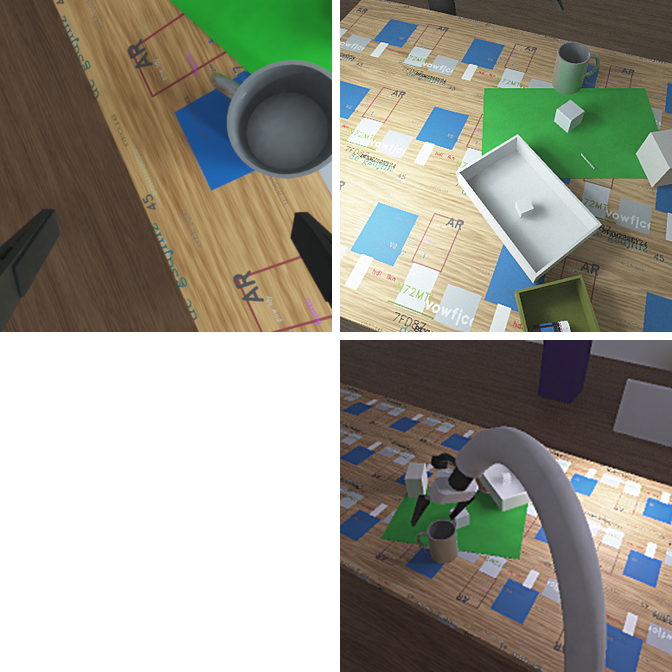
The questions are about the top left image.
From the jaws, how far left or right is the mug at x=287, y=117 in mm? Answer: Right: 111 millimetres
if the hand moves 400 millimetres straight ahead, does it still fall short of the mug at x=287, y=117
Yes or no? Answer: No
